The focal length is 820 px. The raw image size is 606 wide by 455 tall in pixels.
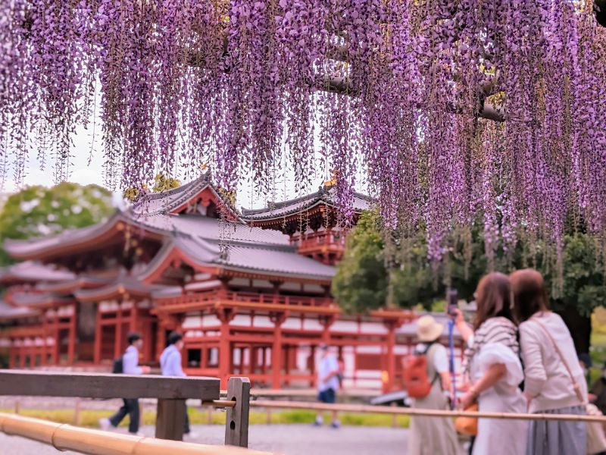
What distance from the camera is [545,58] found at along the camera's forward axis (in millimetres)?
3893

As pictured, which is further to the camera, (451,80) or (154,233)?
(154,233)

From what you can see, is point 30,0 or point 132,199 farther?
point 132,199

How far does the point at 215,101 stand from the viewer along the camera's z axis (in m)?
3.61

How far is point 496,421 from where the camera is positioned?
357 centimetres

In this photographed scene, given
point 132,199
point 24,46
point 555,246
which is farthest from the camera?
point 555,246

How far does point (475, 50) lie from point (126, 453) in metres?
2.28

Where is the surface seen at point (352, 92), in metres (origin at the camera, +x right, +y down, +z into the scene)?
(0.21, -0.59, 3.56)

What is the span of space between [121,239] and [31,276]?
8.62 metres

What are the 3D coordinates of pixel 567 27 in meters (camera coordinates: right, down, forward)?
(1.28, -0.96, 3.96)

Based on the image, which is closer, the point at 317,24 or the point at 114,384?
the point at 114,384

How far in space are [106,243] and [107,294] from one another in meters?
2.50

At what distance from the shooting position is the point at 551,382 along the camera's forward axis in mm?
3510

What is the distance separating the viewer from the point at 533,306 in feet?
11.7

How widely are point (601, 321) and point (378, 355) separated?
7.34 meters

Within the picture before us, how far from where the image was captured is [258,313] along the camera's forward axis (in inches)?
698

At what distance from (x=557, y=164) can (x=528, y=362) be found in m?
1.29

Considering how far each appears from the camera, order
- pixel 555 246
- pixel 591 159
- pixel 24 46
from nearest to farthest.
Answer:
pixel 24 46 → pixel 591 159 → pixel 555 246

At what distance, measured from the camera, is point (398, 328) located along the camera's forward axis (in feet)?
71.8

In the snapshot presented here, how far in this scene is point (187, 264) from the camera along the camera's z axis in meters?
18.3

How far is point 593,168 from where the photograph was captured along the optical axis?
4.43m

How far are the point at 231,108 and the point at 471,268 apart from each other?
830 cm

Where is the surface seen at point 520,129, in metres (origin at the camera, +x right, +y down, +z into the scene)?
(1.01, -0.46, 3.82)
